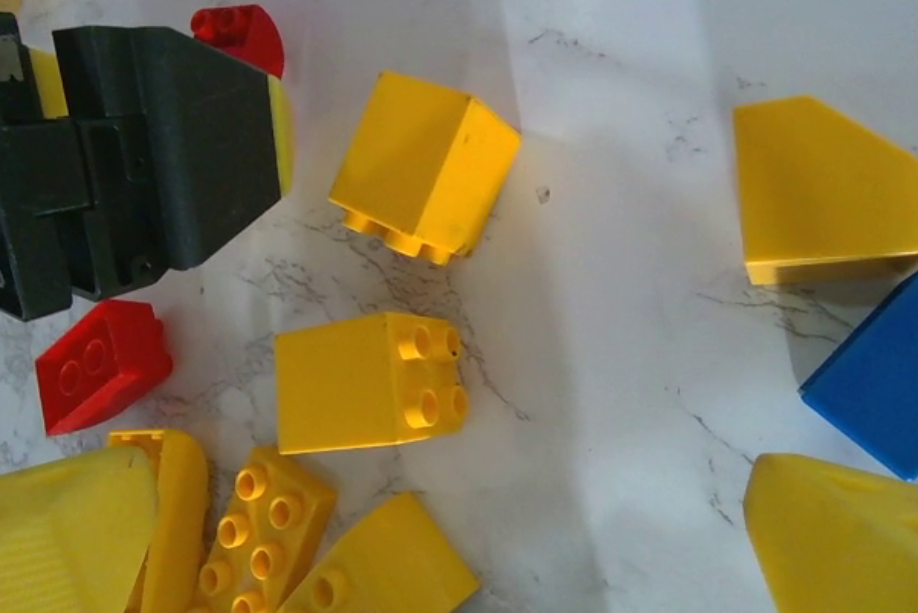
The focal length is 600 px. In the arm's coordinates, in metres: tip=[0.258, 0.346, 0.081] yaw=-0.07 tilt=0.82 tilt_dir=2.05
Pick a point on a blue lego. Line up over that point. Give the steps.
Blue lego: pixel (872, 390)
Going straight down, the gripper lands at: (583, 452)
Gap right in the picture ≈ 0.059 m
Gap up in the picture ≈ 0.014 m
Picture right, in the arm's axes = (cos(yaw), sin(yaw)) = (cos(-0.07), sin(-0.07)) = (0.998, -0.070)
Picture up, in the arm's axes = (-sin(yaw), cos(yaw)) = (0.070, 0.998)
Move = gap right × picture right + gap up × picture up = 0.059 × (0.998, -0.070) + 0.014 × (0.070, 0.998) = (0.060, 0.010) m
Target = tip + move = (0.258, 0.346) + (0.060, 0.010) = (0.318, 0.356) m
Distance to move = √(0.060² + 0.010²) = 0.061 m
Lined up before the move (within 0.02 m)? 0.061 ≥ 0.02, so no
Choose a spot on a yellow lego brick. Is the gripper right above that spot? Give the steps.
Yellow lego brick: pixel (364, 382)
Going straight down, the gripper lands at: (583, 452)
Gap right in the picture ≈ -0.044 m
Gap up in the picture ≈ 0.017 m
Picture right, in the arm's axes = (cos(yaw), sin(yaw)) = (cos(-0.07), sin(-0.07)) = (0.998, -0.070)
Picture up, in the arm's axes = (-sin(yaw), cos(yaw)) = (0.070, 0.998)
Move = gap right × picture right + gap up × picture up = -0.044 × (0.998, -0.070) + 0.017 × (0.070, 0.998) = (-0.043, 0.020) m
Target = tip + move = (0.258, 0.346) + (-0.043, 0.020) = (0.215, 0.366) m
Distance to move = √((-0.043)² + 0.020²) = 0.047 m
Lined up (within 0.02 m)? 0.047 ≥ 0.02, so no
